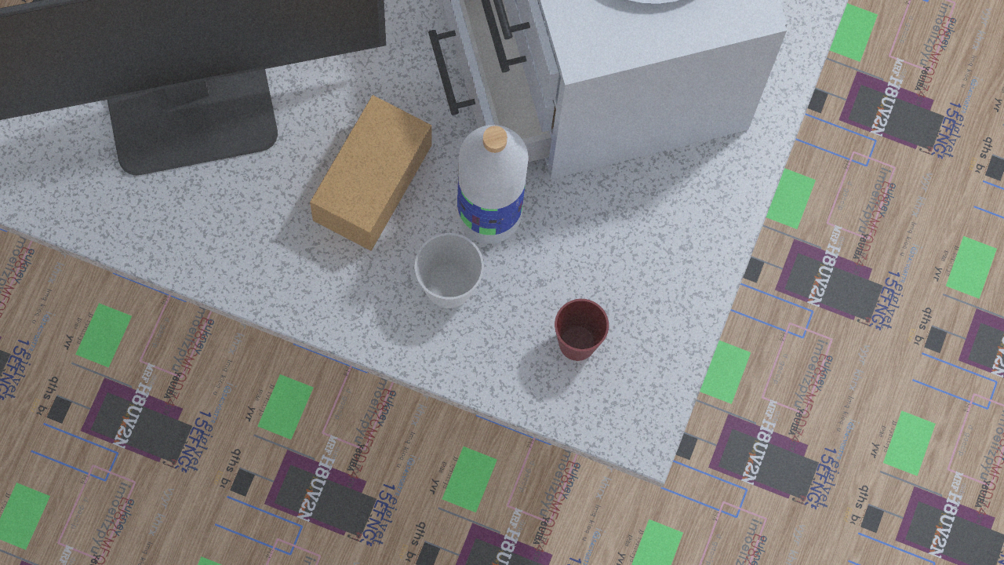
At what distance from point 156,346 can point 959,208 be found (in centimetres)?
141.5

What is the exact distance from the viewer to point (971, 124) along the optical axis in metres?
4.176

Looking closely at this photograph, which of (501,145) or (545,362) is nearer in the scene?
(501,145)

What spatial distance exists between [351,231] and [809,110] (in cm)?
128.7

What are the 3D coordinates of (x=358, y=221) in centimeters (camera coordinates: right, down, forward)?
(-19.0, -8.0, 311.5)

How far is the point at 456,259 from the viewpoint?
10.397 feet

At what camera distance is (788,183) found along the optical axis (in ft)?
13.570

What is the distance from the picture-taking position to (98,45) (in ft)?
9.711

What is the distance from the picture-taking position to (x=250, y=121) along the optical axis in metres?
3.229

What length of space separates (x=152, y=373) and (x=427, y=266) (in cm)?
100.4

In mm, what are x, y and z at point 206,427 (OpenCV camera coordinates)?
(-499, 245, 3988)

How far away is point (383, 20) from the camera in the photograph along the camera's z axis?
308.8 cm

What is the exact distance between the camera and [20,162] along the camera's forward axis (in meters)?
3.213

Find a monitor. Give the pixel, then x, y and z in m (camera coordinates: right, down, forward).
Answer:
[172,67], at (-0.430, -0.281, 3.082)

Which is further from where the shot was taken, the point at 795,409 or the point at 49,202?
the point at 795,409

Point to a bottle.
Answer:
(491, 183)

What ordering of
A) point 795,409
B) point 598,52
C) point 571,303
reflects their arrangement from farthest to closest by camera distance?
point 795,409 → point 571,303 → point 598,52

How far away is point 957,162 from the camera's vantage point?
13.633ft

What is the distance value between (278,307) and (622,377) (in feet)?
1.547
